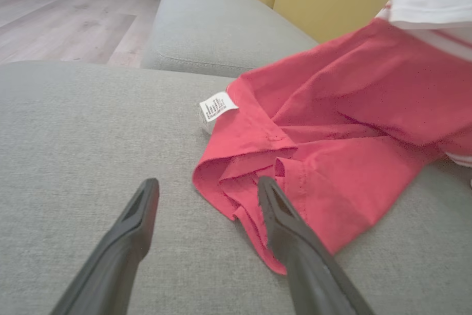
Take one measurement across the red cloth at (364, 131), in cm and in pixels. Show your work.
True span ≈ 16.7 cm
Endpoints: (321, 44), (397, 197)
Apparent span = sqrt((397 - 321)^2 + (197 - 44)^2) = 171 px
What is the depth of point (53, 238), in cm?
16.5
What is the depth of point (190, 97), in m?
0.329
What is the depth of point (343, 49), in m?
0.251
